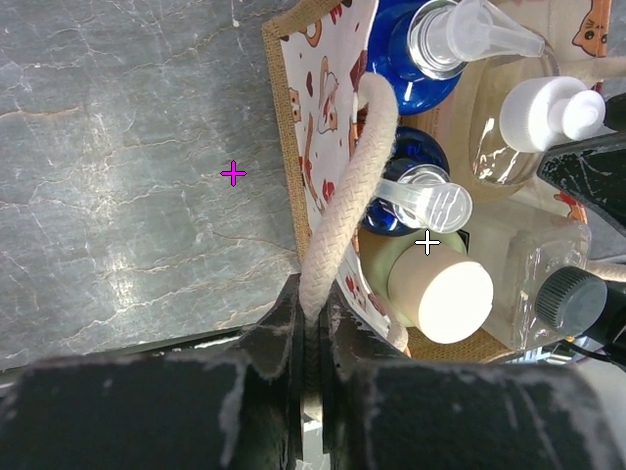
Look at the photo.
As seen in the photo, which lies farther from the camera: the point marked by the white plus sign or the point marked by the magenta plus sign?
the point marked by the magenta plus sign
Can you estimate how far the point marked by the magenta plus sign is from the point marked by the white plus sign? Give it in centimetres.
15.7 cm
